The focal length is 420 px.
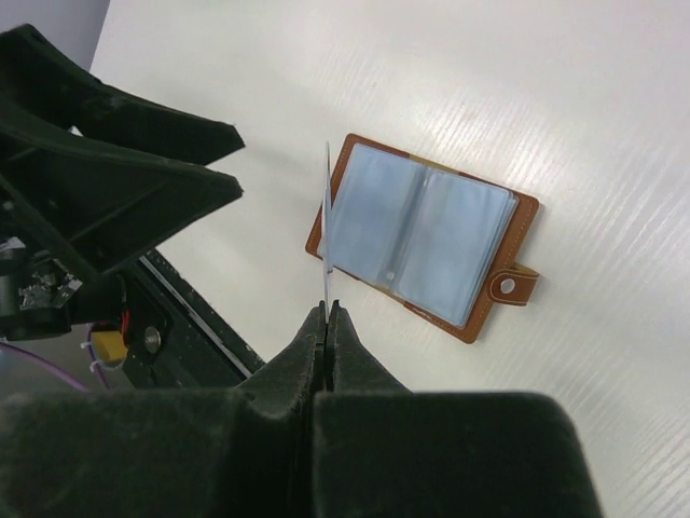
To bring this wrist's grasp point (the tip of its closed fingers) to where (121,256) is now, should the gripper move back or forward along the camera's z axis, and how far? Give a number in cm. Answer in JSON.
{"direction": "forward", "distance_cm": 5.9}

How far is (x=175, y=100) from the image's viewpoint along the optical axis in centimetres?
46.4

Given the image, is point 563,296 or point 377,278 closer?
point 563,296

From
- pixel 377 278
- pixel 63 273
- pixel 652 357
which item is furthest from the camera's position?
pixel 63 273

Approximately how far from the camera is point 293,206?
37.4 centimetres

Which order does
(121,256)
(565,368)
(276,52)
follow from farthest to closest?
(276,52) → (565,368) → (121,256)

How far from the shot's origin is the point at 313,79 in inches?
14.26

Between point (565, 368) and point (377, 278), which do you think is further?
point (377, 278)

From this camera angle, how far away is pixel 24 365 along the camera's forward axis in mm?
668

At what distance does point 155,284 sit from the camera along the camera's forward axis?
0.486 metres

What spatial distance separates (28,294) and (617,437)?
49.5cm

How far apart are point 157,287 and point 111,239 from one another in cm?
30.1

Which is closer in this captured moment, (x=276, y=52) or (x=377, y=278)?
(x=377, y=278)

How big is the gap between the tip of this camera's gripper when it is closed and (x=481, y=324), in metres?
0.161

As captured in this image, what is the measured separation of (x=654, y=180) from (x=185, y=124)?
268 millimetres

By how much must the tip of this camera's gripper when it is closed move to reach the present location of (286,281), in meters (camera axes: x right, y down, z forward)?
(-0.049, -0.002, 0.230)

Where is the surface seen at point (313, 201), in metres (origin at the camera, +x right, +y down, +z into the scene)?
(-0.030, -0.051, 0.362)

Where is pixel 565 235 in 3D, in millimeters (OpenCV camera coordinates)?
(134, -16, 258)

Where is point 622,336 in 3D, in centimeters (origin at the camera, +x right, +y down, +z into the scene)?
(15.9, 4.3, 24.3)

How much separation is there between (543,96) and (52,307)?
46.6 centimetres

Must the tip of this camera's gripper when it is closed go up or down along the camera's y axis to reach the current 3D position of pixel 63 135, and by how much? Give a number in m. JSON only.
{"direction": "up", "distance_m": 0.072}

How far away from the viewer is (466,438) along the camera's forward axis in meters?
0.032

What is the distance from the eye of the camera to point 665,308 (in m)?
0.232

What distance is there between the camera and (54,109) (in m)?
0.219

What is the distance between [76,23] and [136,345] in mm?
447

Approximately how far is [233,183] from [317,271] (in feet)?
0.524

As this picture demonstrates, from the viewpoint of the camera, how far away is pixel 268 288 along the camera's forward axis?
39.0 cm
